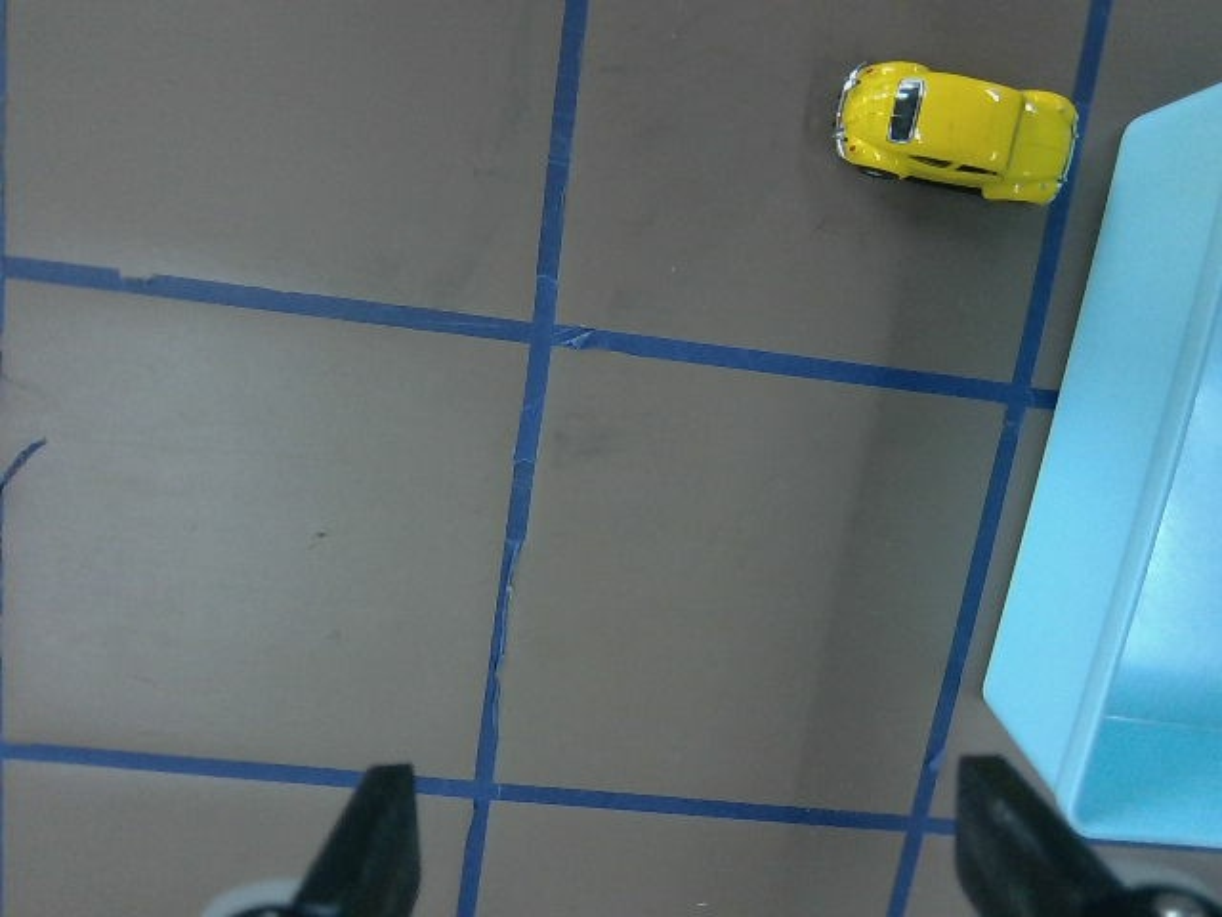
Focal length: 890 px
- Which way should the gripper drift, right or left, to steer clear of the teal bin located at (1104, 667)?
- left
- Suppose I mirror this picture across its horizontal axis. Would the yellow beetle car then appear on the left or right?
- right
